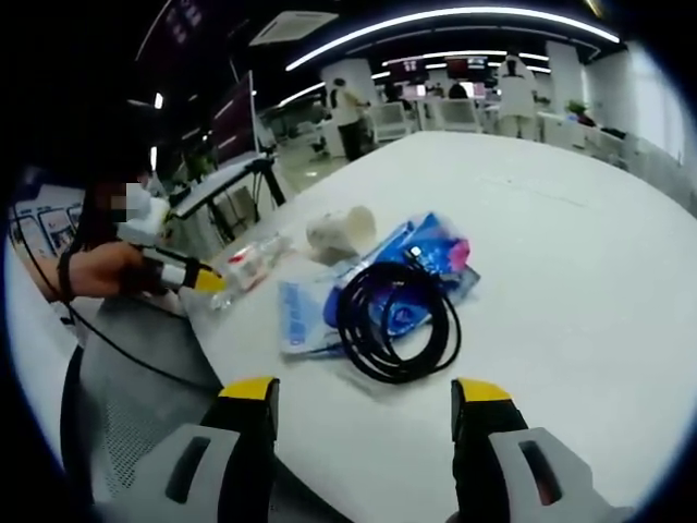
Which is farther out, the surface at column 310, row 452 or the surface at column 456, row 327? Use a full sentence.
Of the surface at column 310, row 452 and the surface at column 456, row 327, the one sitting further away is the surface at column 456, row 327.
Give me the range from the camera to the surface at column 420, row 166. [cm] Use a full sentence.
The surface at column 420, row 166 lies at roughly 55.9 centimeters from the camera.
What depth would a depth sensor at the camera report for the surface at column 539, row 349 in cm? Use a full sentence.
The surface at column 539, row 349 sits 15.8 centimeters from the camera.
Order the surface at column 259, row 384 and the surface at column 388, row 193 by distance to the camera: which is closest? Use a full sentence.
Looking at the surface at column 259, row 384 and the surface at column 388, row 193, the camera sits closer to the surface at column 259, row 384.
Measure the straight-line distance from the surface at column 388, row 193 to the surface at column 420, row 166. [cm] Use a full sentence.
A straight line from the surface at column 388, row 193 to the surface at column 420, row 166 would be 18.4 centimeters long.
